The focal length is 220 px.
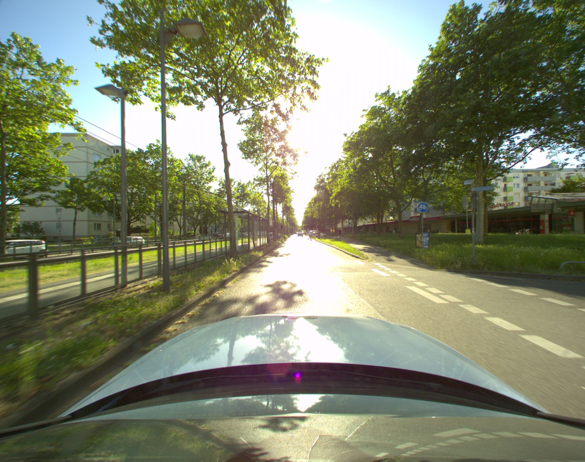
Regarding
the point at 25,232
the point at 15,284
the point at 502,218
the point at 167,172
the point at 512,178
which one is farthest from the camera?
the point at 512,178

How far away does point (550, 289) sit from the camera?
17.8ft

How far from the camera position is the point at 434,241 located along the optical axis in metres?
16.9

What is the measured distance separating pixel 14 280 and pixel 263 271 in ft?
25.6

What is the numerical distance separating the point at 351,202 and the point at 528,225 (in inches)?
967

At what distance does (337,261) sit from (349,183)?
15392 millimetres

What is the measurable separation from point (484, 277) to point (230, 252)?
11.0m

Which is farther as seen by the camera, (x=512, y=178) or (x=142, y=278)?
(x=512, y=178)

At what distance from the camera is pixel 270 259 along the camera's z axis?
1198 cm

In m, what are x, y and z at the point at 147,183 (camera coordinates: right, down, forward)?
(-15.44, -4.77, 22.65)

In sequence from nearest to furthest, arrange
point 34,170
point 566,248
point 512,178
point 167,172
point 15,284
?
point 167,172, point 15,284, point 566,248, point 34,170, point 512,178

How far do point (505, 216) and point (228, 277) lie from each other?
43105 mm

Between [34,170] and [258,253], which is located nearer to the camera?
[258,253]

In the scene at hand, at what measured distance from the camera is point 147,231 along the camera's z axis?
165 feet

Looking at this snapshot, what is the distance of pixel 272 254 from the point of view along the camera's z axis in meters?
15.2

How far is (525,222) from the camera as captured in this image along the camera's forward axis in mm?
30712

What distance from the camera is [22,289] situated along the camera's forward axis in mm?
5868

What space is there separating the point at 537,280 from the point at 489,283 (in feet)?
5.77

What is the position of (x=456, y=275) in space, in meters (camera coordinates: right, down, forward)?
(5.33, 1.50, 7.29)

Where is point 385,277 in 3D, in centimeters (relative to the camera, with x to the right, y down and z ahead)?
(288, 153, 713)

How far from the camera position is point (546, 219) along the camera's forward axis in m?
28.1

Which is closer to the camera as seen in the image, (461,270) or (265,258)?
(461,270)

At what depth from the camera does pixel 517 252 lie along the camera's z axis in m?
9.14
